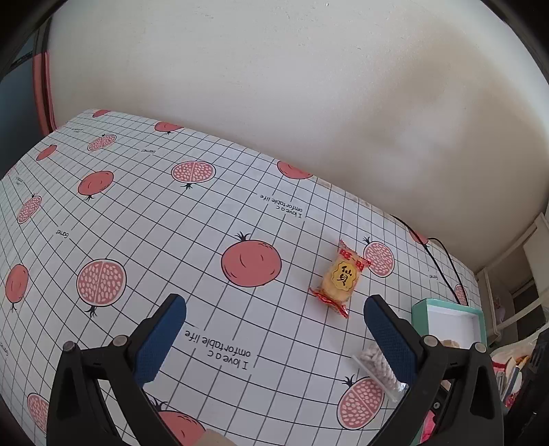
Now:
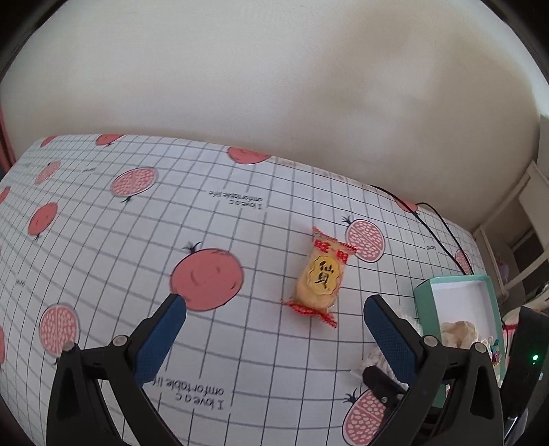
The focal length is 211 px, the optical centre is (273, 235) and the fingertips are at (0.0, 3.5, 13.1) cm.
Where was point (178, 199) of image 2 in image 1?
[233, 196]
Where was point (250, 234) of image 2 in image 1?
[290, 235]
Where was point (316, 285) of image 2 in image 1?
[337, 281]
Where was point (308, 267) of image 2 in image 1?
[333, 267]
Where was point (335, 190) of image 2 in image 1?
[361, 214]
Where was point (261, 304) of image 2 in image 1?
[292, 290]
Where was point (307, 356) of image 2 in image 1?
[321, 338]
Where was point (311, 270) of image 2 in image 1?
[335, 270]
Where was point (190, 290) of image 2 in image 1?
[238, 269]
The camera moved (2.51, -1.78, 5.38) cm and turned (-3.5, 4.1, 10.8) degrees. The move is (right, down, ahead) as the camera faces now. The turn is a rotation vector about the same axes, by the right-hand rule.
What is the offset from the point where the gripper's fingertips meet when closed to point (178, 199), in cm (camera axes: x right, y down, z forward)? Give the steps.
Match in image 1: (233, 196)
Lens distortion: too large to triangulate
Depth: about 23.2 cm
Right of the camera: about -11.3 cm
Down from the camera: about -4.3 cm
Offset = (right, down, depth) - fingertips = (-11.3, -4.3, 23.2) - (0.0, 3.5, 13.1) = (-11.3, -7.8, 10.1) cm
Between the fingers? no
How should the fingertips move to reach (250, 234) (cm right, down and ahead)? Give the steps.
Match in image 1: (290, 235)
Lens distortion: small
Corrected for the turn = (290, 235) rotated by (3.5, -4.1, -10.8) degrees = (273, 220)
Disparity in x = 273 - 250 = 23 px
Pixels from centre = 273 - 273 = 0 px
Depth = (focal length * move right - pixels from centre * move ahead) / disparity = (211 * 2.51 - 0 * 5.38) / 23 = (529.61 - 0) / 23 = 529.61 / 23 = 23.0 cm
Right of the camera = (x - centre x) * depth / focal length = (250 - 273) * 23.0 / 211 = -2.5 cm
Down from the camera = (y - centre y) * depth / focal length = (234 - 235) * 23.0 / 211 = -0.1 cm
Offset = (right, down, depth) - fingertips = (-2.5, -0.1, 23.0) - (0.0, 3.5, 13.1) = (-2.5, -3.6, 9.9) cm
Between the fingers? no
